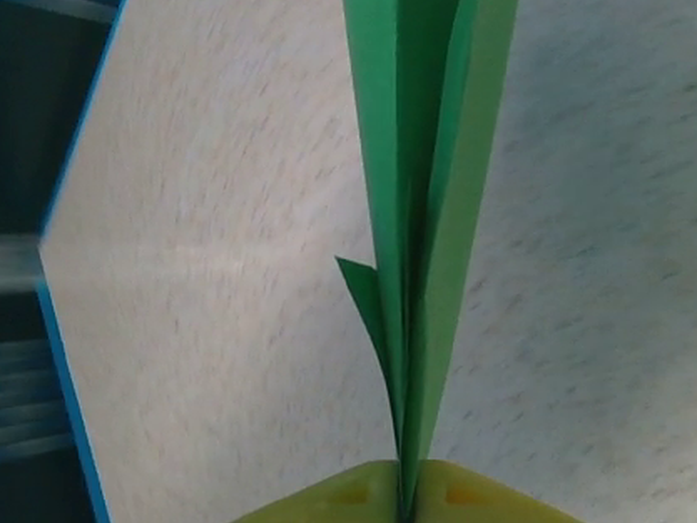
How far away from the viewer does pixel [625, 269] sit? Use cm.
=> Depth: 20.9 centimetres.
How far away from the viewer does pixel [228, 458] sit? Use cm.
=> Depth: 41.7 centimetres.
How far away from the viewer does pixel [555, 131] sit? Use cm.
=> Depth: 22.8 centimetres.
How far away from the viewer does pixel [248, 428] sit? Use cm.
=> Depth: 39.7 centimetres.
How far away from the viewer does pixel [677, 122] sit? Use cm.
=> Depth: 19.5 centimetres.
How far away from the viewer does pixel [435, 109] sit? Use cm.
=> Depth: 10.4 centimetres.
